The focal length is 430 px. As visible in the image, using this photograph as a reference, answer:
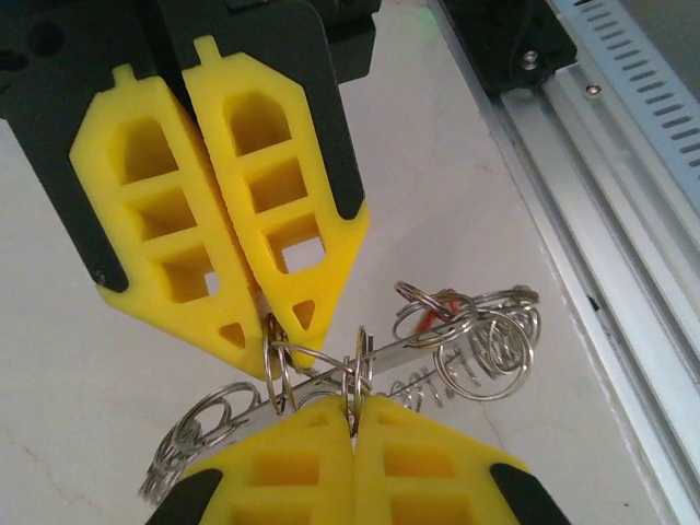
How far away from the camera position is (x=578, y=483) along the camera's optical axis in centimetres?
22.6

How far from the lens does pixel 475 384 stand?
0.254 meters

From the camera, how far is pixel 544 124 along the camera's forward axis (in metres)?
0.308

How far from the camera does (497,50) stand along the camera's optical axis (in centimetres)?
33.0

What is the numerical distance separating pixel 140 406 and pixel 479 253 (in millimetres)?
261

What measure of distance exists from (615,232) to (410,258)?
12.9 centimetres

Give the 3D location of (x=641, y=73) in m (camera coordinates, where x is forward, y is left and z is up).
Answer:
(0.302, -0.206, 0.133)

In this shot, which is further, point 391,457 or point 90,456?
point 90,456

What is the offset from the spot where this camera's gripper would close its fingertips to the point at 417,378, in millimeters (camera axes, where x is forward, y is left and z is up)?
(170, -39, -37)

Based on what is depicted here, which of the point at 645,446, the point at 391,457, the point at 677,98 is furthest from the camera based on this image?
the point at 677,98

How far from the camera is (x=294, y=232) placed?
8.9 cm

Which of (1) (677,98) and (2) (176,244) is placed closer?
(2) (176,244)

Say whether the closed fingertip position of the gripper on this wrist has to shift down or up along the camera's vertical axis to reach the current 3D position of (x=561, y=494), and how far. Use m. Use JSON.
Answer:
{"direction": "down", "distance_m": 0.089}

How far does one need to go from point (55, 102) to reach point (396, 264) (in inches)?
9.41

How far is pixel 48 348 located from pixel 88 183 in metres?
0.343

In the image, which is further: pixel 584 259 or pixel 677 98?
pixel 677 98

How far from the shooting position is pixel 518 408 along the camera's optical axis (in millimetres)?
246

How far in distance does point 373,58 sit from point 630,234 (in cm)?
24.5

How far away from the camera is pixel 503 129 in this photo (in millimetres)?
315

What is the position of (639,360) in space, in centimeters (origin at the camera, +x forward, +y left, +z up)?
(23.9, -16.2, -5.5)

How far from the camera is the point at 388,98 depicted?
1.149 feet

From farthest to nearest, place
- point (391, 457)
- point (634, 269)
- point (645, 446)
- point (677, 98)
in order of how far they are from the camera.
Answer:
point (677, 98), point (634, 269), point (645, 446), point (391, 457)

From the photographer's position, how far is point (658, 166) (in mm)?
275

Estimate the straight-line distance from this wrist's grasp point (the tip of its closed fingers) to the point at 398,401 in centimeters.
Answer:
18.0

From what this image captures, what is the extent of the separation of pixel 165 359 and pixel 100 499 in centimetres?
9.9

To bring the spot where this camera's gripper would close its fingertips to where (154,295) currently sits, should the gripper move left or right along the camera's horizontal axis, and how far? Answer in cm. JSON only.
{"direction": "left", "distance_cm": 3.9}

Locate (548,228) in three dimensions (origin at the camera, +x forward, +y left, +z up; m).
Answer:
(0.279, -0.129, 0.022)
